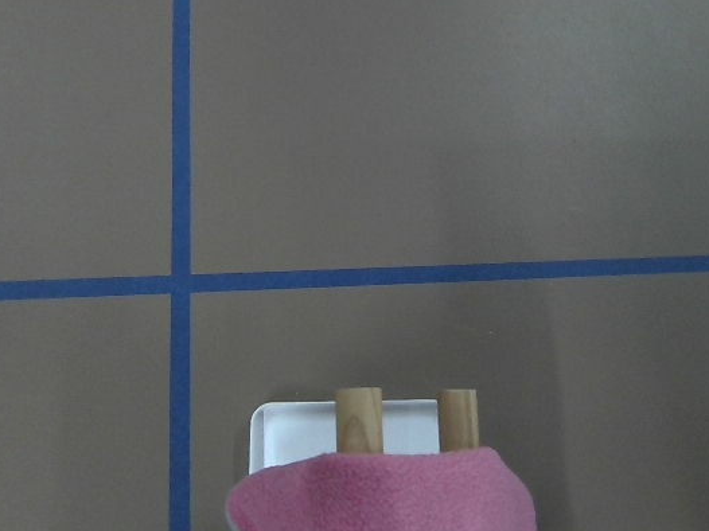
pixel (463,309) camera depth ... 352 millimetres
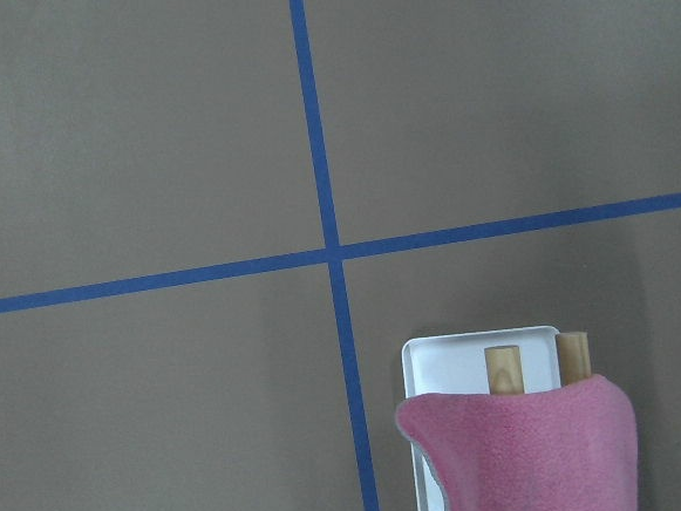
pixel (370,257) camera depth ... 381 millimetres
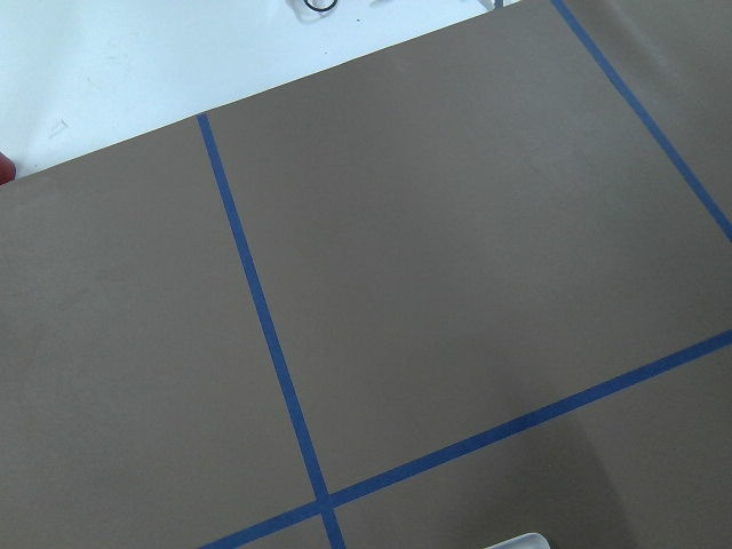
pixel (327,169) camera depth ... 518 millimetres
